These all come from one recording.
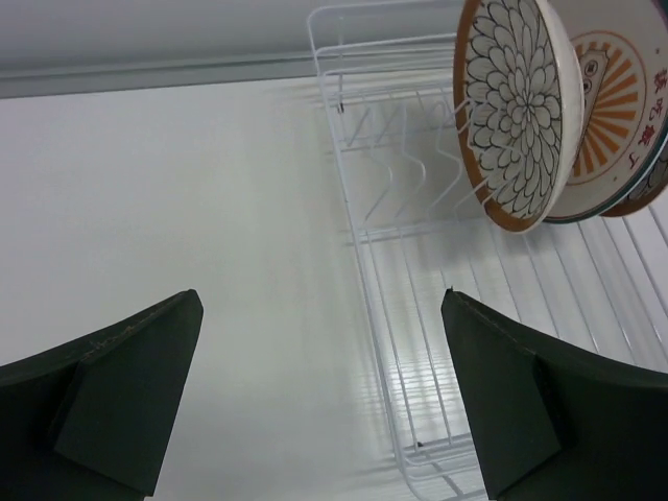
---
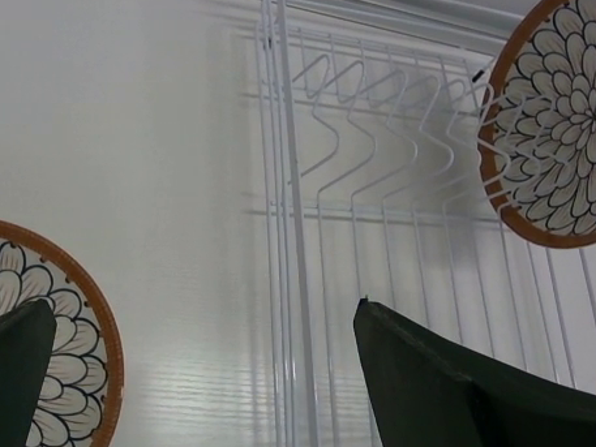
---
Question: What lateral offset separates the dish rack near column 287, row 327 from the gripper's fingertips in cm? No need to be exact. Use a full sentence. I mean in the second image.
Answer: To line the gripper up with the dish rack near column 287, row 327, it needs to move 6 cm right.

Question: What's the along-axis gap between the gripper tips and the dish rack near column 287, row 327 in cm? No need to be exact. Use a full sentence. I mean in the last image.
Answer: Projected onto the approach axis, the distance from the fingertips to the dish rack near column 287, row 327 comes to 13 cm.

